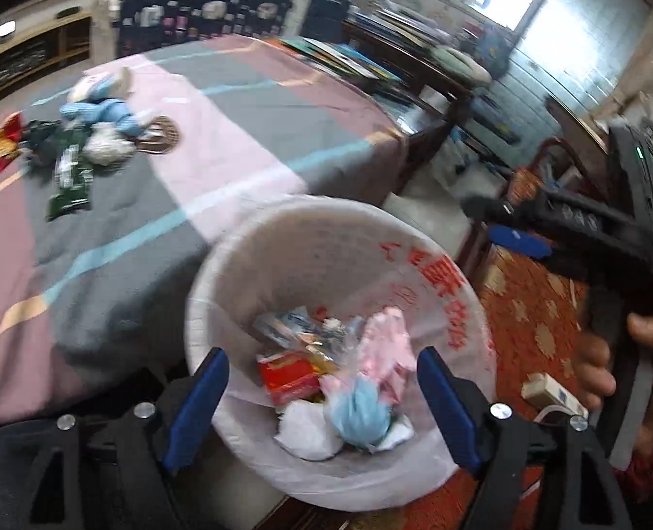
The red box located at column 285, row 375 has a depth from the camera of 30.6 cm.
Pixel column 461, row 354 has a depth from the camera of 28.9 cm.
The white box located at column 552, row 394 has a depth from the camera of 32.7 cm.
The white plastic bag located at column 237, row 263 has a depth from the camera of 23.7 cm.
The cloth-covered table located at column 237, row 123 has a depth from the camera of 34.3 cm.
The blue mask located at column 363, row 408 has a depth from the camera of 25.0 cm.
